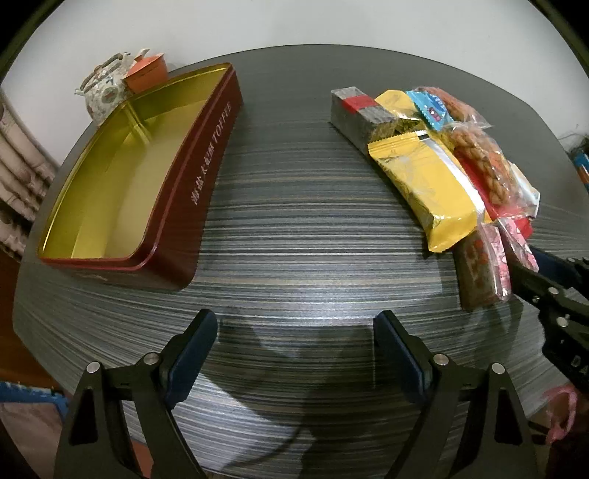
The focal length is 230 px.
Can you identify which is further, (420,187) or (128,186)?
(128,186)

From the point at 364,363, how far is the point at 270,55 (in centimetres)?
45.2

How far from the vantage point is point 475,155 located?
0.124 meters

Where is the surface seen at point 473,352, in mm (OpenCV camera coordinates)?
(114, 65, 100)

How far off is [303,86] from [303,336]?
0.882ft

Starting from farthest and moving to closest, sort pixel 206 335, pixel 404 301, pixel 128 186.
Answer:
pixel 128 186 → pixel 404 301 → pixel 206 335

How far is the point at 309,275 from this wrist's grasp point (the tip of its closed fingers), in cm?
2.2

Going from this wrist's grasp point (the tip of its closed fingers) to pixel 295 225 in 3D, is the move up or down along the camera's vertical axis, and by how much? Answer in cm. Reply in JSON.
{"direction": "up", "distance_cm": 5.0}

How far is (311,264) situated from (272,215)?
0.043m

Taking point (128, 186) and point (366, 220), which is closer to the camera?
point (366, 220)

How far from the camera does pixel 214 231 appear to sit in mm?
149

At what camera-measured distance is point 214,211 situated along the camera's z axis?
15.5 centimetres

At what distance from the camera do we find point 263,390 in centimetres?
10.6

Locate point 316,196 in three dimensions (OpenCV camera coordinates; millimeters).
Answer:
(15, -37, 153)

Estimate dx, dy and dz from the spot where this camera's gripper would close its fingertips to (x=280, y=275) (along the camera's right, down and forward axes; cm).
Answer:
(-0.8, -2.0, 0.2)

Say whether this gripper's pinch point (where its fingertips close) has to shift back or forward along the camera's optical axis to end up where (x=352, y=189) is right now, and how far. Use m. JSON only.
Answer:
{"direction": "forward", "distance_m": 0.023}

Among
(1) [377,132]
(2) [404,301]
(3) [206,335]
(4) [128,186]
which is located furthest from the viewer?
(4) [128,186]

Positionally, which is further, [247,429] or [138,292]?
[138,292]

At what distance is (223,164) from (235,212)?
0.053m

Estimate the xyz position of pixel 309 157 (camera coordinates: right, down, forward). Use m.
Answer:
(0.011, -0.073, 0.169)

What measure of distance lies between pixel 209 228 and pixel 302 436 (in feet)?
0.477

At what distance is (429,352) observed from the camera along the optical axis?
0.071 metres

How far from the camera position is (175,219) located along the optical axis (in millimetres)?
114

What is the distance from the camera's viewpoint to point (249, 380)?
0.357ft

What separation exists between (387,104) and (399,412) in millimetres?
247

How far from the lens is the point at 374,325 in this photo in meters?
0.113

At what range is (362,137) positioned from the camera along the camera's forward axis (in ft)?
0.507
